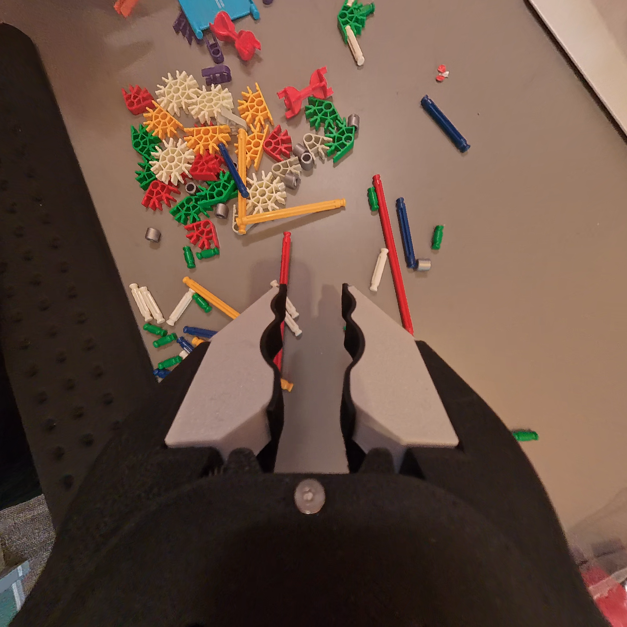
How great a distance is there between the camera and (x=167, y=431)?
6.4 cm

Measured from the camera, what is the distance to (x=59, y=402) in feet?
0.64

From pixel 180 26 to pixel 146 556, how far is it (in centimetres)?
36.6

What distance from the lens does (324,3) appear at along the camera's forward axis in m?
0.23

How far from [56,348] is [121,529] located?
0.22 m

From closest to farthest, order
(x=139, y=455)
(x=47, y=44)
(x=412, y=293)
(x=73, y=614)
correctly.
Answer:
(x=73, y=614) → (x=139, y=455) → (x=412, y=293) → (x=47, y=44)

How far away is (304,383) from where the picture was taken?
203 millimetres

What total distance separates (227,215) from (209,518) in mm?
213

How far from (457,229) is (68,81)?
372mm

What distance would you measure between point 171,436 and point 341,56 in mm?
303

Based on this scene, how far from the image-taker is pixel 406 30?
0.22 m

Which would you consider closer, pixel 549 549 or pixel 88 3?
pixel 549 549

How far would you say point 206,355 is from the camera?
0.283 ft

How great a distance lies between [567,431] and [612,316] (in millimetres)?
88

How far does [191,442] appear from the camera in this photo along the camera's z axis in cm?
6.2

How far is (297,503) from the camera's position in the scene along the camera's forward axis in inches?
1.91

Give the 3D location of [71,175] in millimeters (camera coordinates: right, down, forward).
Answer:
(-206, -118, 224)

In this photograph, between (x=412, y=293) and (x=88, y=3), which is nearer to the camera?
(x=412, y=293)

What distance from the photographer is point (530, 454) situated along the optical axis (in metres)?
0.19

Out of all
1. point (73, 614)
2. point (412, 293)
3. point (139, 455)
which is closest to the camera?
point (73, 614)

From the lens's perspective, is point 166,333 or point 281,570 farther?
point 166,333

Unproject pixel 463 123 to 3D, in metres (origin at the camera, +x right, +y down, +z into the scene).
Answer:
(0.120, -0.152, 0.212)

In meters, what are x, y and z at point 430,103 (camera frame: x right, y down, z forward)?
(0.092, -0.166, 0.209)
